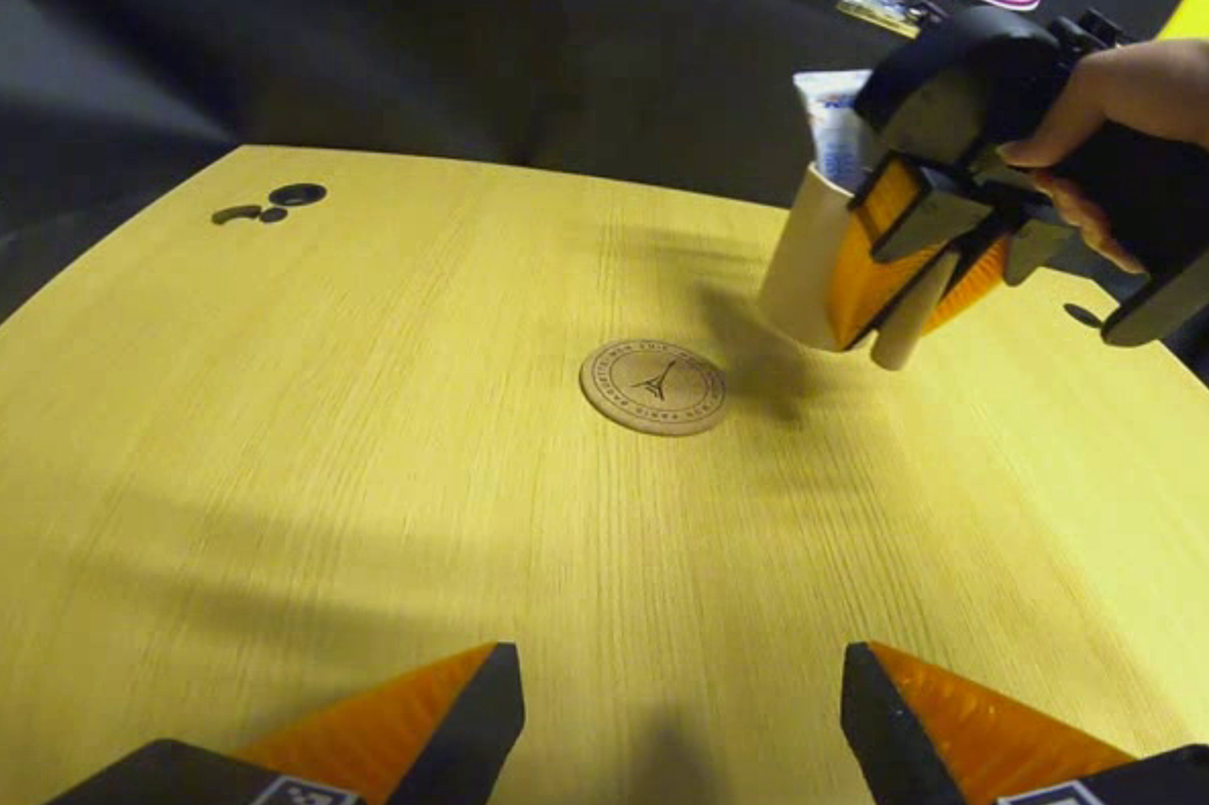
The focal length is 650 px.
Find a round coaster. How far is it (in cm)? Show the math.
Pixel: (653, 382)
Opposite edges: (581, 380), (725, 393)
Size in pixels = √((725 - 581)² + (393 - 380)²) = 145 px
True size ≈ 8.4 cm
Distance = focal length × true size / size in pixels = 650 × 8.4 / 145 = 37.7 cm
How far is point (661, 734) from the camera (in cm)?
20.1
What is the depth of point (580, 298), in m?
0.438
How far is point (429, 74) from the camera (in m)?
0.512
